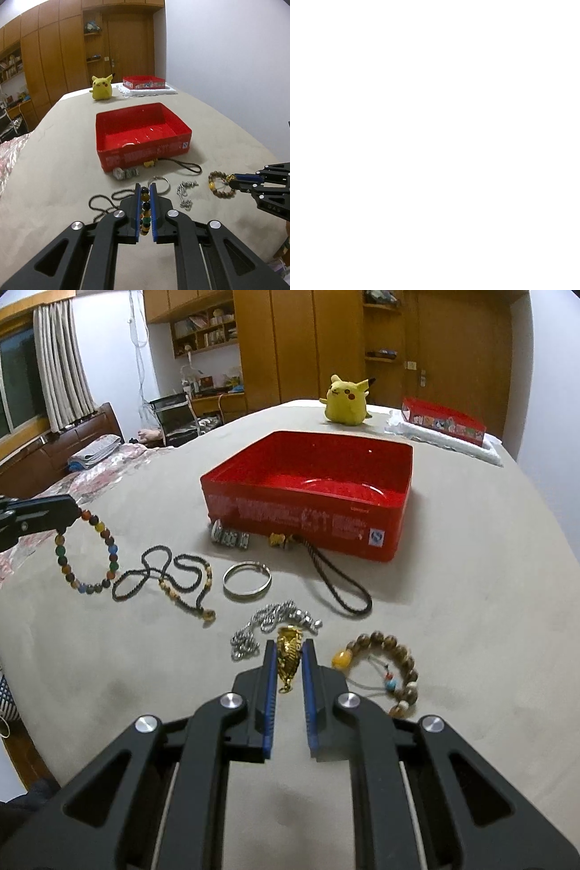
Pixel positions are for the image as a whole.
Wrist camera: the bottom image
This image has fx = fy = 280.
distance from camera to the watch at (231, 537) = 31.5 cm.
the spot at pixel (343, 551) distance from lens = 29.5 cm.
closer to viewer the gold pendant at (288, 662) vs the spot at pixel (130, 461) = The gold pendant at (288, 662).
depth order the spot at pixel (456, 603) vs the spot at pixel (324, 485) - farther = The spot at pixel (324, 485).
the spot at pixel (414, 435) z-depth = 61.3 cm.
